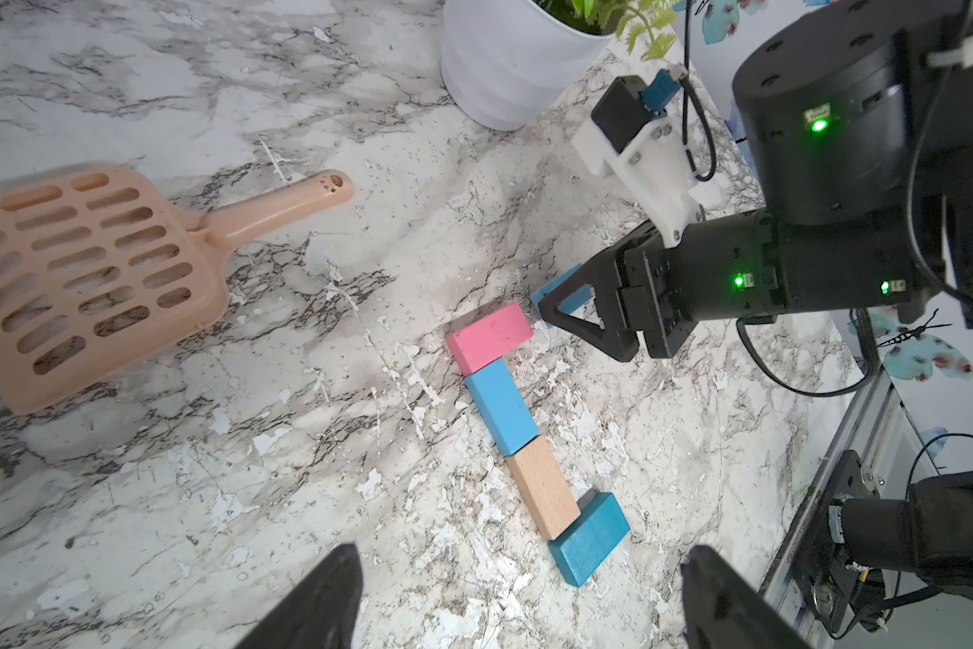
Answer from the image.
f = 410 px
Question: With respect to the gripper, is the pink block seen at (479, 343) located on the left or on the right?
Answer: left

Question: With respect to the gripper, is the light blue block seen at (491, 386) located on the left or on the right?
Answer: left

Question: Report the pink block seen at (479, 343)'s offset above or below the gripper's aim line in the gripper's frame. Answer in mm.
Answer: down: 50

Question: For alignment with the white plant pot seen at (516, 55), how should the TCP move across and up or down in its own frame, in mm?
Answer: left: 2 and up: 119

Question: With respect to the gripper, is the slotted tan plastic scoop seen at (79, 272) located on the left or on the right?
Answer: left

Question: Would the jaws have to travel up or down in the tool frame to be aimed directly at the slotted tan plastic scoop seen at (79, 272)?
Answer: up

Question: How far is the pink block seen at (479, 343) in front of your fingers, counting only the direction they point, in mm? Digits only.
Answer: 190

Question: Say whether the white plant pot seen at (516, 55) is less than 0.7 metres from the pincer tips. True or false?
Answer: True

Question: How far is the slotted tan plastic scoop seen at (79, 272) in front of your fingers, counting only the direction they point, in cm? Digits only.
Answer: 11.7

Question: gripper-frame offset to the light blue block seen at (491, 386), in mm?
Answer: left: 19, down: 73 and forward: 172

